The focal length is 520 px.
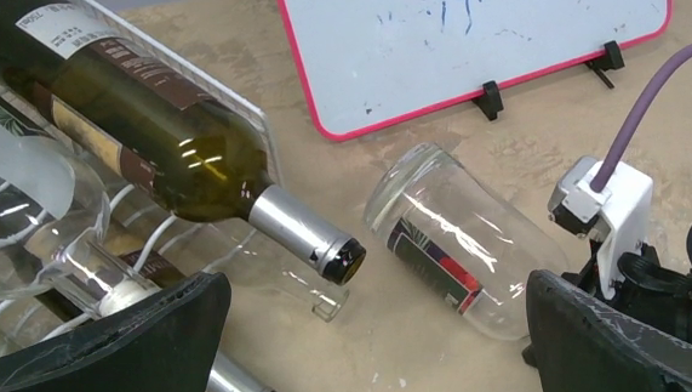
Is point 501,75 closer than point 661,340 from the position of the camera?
No

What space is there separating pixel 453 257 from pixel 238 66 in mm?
323

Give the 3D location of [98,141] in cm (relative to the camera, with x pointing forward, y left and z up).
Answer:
(32.4, 14.5, 3.2)

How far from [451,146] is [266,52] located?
0.225 metres

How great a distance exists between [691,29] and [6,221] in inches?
28.13

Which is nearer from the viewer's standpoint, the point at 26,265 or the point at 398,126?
the point at 26,265

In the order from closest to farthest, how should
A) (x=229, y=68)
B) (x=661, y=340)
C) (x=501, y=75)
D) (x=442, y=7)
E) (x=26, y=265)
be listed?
(x=661, y=340) < (x=26, y=265) < (x=442, y=7) < (x=501, y=75) < (x=229, y=68)

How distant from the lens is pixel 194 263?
0.456m

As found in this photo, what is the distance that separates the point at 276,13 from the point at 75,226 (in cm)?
37.4

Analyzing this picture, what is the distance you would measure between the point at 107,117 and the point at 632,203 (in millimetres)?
307

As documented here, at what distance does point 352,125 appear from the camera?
494 mm

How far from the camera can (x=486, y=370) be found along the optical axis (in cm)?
41.2

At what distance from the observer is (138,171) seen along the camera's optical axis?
1.044 ft

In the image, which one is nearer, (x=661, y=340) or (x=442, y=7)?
(x=661, y=340)

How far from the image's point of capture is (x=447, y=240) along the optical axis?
0.380 metres

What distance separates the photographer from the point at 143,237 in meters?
0.360

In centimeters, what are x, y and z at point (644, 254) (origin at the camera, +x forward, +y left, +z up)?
(32.0, -19.5, -3.8)

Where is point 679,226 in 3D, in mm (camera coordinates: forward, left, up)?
(472, -324, -30)

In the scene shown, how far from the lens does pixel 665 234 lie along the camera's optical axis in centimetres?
46.7

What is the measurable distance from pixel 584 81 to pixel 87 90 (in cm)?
48.3

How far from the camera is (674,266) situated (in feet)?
1.480

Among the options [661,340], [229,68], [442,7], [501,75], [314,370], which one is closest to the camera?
[661,340]

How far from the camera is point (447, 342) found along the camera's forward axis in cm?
42.3
